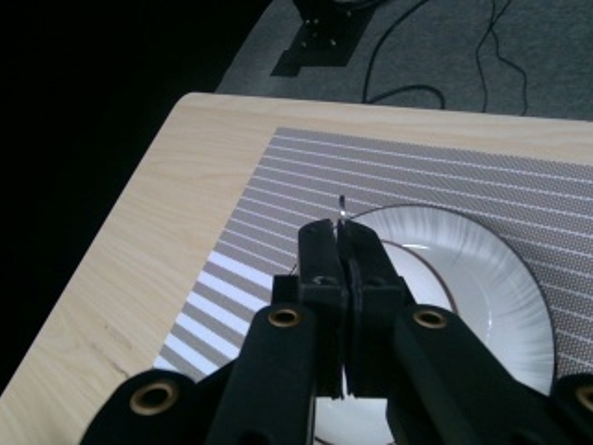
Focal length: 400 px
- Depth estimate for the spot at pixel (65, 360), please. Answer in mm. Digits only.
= 453
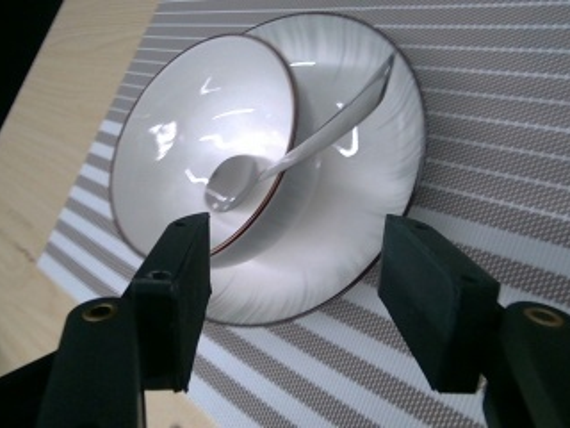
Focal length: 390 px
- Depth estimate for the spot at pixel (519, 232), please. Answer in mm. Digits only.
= 175
